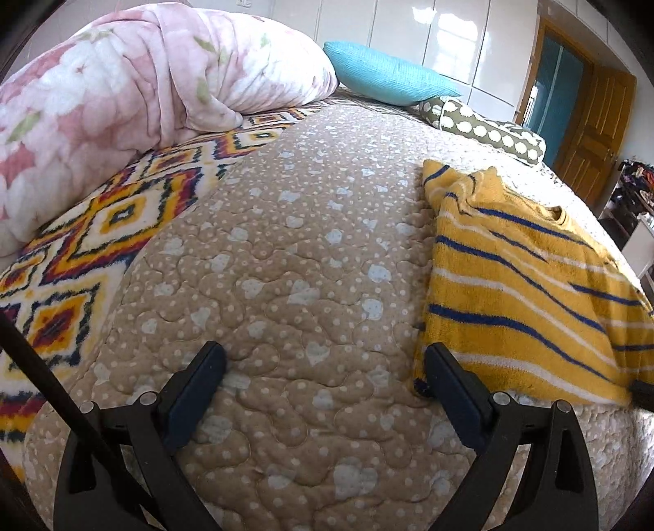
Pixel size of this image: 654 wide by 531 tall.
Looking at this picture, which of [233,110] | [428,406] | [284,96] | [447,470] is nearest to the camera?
[447,470]

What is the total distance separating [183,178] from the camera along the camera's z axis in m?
0.220

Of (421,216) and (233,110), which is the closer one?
(421,216)

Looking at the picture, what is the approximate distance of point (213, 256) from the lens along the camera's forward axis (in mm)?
145

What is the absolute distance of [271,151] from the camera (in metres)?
0.271

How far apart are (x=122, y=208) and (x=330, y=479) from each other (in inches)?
10.52

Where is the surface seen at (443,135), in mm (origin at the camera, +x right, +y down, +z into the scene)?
(275, -312, 496)

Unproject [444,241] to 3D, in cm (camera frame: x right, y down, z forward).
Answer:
(7.2, -1.5, 14.2)

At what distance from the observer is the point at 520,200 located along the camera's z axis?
24.9 cm

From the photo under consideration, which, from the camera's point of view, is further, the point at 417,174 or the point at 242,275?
the point at 417,174

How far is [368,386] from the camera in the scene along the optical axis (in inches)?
3.94

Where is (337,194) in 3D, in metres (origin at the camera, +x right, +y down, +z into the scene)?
(0.009, -0.061, 0.211)

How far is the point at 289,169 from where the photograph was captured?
0.235 meters

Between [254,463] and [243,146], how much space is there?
1.100ft

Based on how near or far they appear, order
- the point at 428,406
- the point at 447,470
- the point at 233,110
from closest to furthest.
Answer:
the point at 447,470, the point at 428,406, the point at 233,110

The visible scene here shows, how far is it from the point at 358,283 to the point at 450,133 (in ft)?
2.020

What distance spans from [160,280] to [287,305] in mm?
79

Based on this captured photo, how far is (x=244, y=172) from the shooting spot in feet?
0.735

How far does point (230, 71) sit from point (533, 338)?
45.2cm

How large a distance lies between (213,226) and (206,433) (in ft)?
0.442

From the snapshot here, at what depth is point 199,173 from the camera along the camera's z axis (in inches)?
9.01

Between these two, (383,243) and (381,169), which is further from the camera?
(381,169)

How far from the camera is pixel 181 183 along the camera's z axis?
21.3 cm
